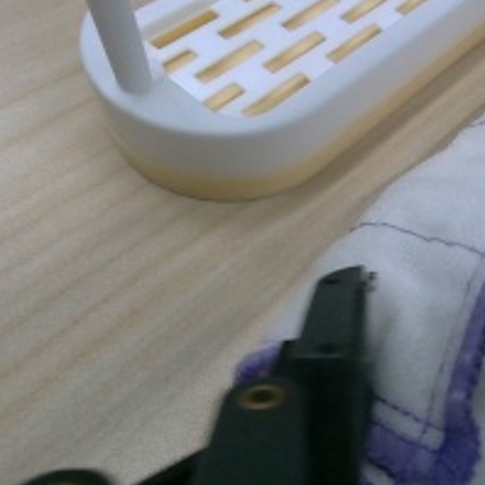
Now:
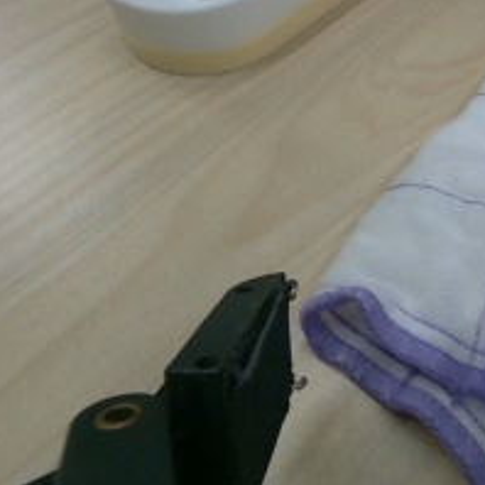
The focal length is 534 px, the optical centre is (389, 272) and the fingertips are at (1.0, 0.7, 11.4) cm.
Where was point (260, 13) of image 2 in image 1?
[308, 136]
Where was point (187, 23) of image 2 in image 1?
[214, 148]
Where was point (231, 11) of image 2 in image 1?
[272, 136]
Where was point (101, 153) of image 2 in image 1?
[81, 317]
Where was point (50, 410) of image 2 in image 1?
out of view
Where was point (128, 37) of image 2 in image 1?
[122, 143]
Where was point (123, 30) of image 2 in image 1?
[115, 132]
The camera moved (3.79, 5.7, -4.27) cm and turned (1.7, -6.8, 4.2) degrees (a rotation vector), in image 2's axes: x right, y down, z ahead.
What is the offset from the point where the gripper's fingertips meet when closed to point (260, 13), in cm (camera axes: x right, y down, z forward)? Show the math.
Match in image 1: (308, 136)
Lens distortion: small
Corrected for the turn = (308, 136) rotated by (-1.7, 6.8, -4.2) degrees = (363, 158)
Parallax in y = 158 - 13 = 145 px
Pixels from centre = 158 - 272 = -114 px
Depth = (focal length × move down - pixels from centre × move ahead) / parallax = (534 × 5.7 - (-114) × (-4.27)) / 145 = (3043.8 - 486.78) / 145 = 2557.02 / 145 = 17.6 cm
Right of the camera = (x - centre x) × depth / focal length = (260 - 389) × 17.6 / 534 = -4.3 cm
Down from the camera = (y - centre y) × depth / focal length = (13 - 272) × 17.6 / 534 = -8.5 cm
From the fingertips = (right, down, depth) - fingertips = (-4.3, -8.5, 17.6) - (1.0, 0.7, 11.4) = (-5.3, -9.2, 6.2) cm
Between the fingers? no
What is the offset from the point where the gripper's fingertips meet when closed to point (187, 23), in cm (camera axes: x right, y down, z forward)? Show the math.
Match in image 1: (214, 148)
Lens distortion: small
Corrected for the turn = (214, 148) rotated by (-1.7, 6.8, -4.2) degrees = (275, 179)
Parallax in y = 179 - 23 = 156 px
Pixels from centre = 179 - 272 = -93 px
Depth = (focal length × move down - pixels from centre × move ahead) / parallax = (534 × 5.7 - (-93) × (-4.27)) / 156 = (3043.8 - 397.11) / 156 = 2646.69 / 156 = 17.0 cm
Right of the camera ≈ -6.5 cm
Down from the camera ≈ -8.0 cm
From the fingertips = (right, down, depth) - fingertips = (-6.5, -8.0, 17.0) - (1.0, 0.7, 11.4) = (-7.5, -8.7, 5.6) cm
Between the fingers? no
